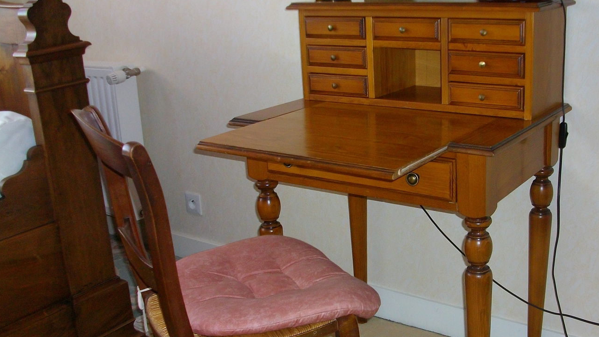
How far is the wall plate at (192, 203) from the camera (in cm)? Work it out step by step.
Opposite edges: (192, 192), (194, 214)
Actual size ≈ 8.5 cm
Size in the image = √((194 - 192)² + (214 - 192)²) = 22 px
Focal length ≈ 690 px
Distance from the camera = focal length × actual size / size in the image = 690 × 8.5 / 22 = 266.6 cm
